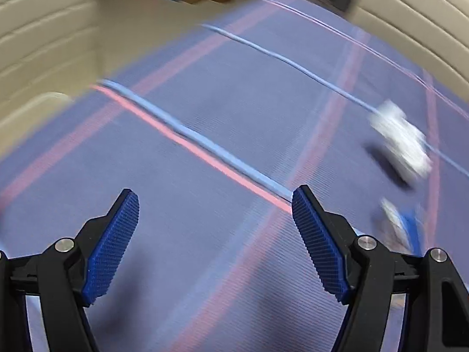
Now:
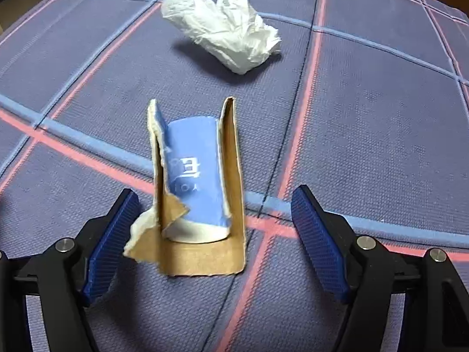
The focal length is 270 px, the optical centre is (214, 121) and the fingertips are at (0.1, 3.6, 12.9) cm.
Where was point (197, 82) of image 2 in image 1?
[388, 185]
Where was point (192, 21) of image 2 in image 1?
[400, 144]
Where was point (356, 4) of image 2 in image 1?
[449, 128]
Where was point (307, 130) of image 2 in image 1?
[435, 227]
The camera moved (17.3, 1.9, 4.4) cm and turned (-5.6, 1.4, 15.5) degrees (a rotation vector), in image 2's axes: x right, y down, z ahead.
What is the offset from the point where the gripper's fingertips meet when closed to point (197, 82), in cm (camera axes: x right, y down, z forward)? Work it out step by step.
Same point in image 1: (388, 185)
Lens distortion: too large to triangulate
Estimated depth ~ 17.4 cm
Right of the camera = (x - centre x) * depth / focal length = (197 - 214) * 17.4 / 270 = -1.1 cm
Down from the camera = (y - centre y) * depth / focal length = (82 - 121) * 17.4 / 270 = -2.5 cm
Offset = (right, down, depth) - fingertips = (-1.1, -2.5, 17.4) - (0.1, 3.6, 12.9) = (-1.2, -6.1, 4.5) cm
Is that point where the fingertips would close? no
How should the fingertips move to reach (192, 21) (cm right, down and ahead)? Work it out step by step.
Same point in image 1: (400, 144)
Lens distortion: too large to triangulate
Estimated depth ~ 16.0 cm
Right of the camera ~ -1.4 cm
Down from the camera ~ -6.3 cm
Offset = (right, down, depth) - fingertips = (-1.4, -6.3, 16.0) - (0.1, 3.6, 12.9) = (-1.5, -9.9, 3.1) cm
Is that point where the fingertips would close? no
